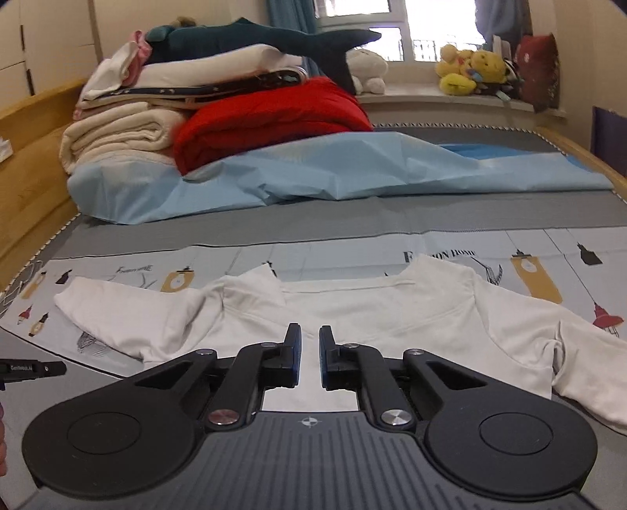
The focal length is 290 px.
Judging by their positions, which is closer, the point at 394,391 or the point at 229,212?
the point at 394,391

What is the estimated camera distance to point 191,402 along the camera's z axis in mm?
65

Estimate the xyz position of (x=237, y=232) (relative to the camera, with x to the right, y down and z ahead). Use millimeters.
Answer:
(-159, -63, 615)

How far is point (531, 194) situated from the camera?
55.7 cm

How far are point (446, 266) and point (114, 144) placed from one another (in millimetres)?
1032

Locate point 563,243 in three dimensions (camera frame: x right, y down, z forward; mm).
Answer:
(482, -35, 406)

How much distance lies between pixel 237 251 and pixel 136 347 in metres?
0.265

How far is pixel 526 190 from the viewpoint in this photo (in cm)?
56.4

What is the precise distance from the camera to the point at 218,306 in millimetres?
437

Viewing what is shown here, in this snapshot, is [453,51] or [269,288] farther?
[453,51]

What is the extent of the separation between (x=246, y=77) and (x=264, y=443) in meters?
0.890

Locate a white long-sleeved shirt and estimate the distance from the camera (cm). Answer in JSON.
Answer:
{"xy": [392, 313], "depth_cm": 37.6}

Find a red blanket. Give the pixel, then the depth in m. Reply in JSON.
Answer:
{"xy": [265, 113], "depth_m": 0.657}

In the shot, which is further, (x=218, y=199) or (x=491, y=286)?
(x=218, y=199)

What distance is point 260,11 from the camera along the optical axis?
120.6 centimetres

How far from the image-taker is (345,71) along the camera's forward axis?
2.528 feet

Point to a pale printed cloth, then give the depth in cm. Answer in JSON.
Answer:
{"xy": [528, 252], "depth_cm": 41.2}

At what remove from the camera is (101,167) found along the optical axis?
0.720 m

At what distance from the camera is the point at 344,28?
4.900ft

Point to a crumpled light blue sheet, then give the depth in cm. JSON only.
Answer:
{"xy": [332, 168], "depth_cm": 66.9}

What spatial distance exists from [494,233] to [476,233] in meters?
0.038
